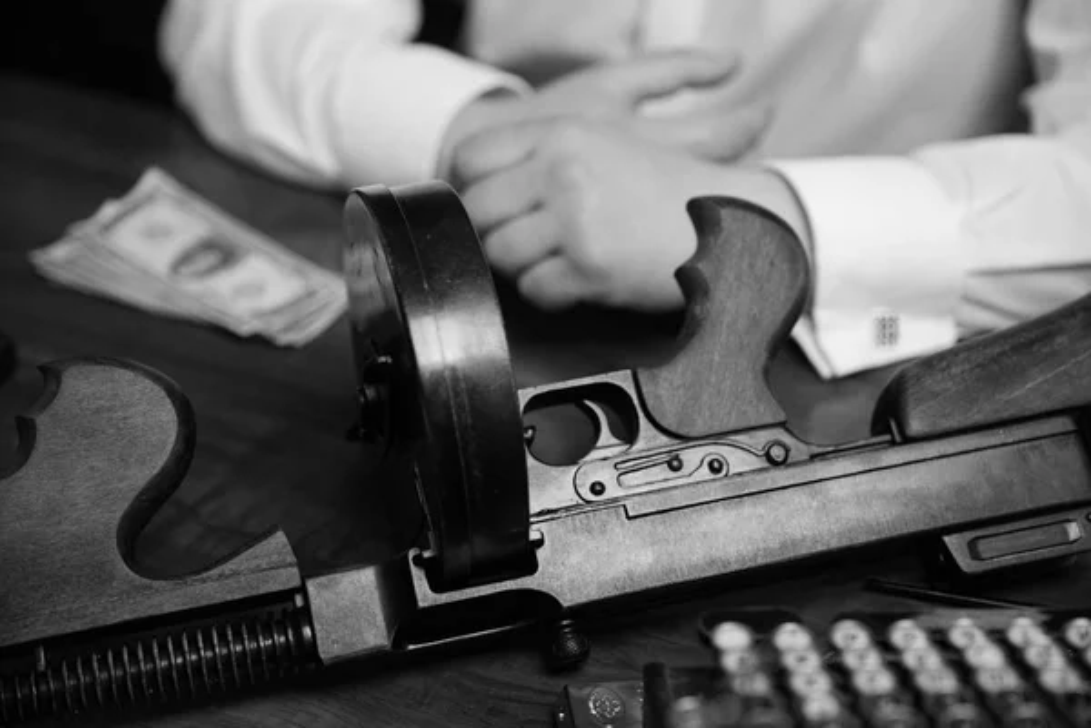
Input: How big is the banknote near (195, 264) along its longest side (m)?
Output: 0.144 m.
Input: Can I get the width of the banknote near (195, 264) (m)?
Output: 0.057 m.
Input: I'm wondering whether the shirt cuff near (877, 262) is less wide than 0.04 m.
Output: No.
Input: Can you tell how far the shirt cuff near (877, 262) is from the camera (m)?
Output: 0.863 m.
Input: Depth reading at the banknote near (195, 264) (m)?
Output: 0.929 m.
